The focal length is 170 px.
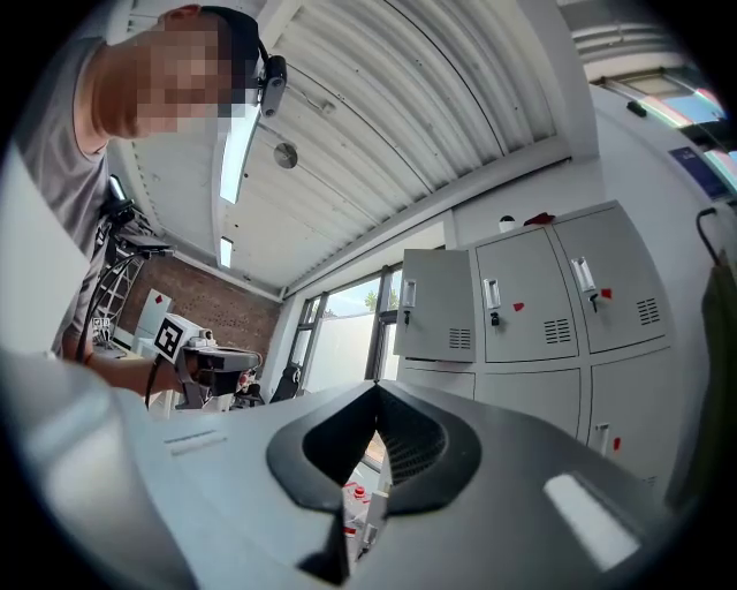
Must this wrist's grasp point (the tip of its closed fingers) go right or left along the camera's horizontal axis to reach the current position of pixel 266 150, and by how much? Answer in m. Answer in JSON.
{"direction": "left", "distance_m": 0.987}

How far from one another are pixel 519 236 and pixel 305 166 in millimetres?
1793

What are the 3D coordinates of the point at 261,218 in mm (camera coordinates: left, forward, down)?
(1545, 2126, -1036)

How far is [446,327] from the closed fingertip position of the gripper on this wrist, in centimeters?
52.6

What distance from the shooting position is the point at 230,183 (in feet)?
3.90

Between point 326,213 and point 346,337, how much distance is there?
1.65 m

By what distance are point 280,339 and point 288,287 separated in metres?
1.44

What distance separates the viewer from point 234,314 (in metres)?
3.76

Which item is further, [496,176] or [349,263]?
[349,263]

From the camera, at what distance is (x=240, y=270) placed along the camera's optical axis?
149.00 inches

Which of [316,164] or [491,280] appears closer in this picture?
[491,280]

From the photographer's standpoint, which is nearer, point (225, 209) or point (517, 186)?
point (517, 186)

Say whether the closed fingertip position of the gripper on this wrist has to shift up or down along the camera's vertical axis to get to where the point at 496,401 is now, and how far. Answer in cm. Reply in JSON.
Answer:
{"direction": "down", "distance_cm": 24.6}

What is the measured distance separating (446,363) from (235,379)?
56.6 centimetres

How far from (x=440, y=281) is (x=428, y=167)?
49.57 inches

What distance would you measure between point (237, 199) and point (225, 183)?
22.8cm

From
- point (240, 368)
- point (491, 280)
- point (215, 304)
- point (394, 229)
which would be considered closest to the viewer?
point (240, 368)

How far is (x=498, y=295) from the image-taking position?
1.586 ft

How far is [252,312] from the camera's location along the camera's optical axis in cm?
409.2

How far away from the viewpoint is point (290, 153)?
95.4 centimetres

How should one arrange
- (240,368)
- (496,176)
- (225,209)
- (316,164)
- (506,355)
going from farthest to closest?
(225,209)
(316,164)
(496,176)
(506,355)
(240,368)

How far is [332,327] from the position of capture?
9.125ft

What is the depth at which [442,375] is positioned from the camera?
20.11 inches

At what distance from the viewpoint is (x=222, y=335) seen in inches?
136.75

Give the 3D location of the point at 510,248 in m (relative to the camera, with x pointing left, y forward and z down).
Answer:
(-0.486, 0.501, -0.150)

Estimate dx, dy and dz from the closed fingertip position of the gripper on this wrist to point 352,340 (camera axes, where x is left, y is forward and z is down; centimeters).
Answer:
(23.2, 214.1, 59.8)

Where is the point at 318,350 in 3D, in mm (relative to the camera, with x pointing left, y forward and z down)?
(904, 2836, 1024)
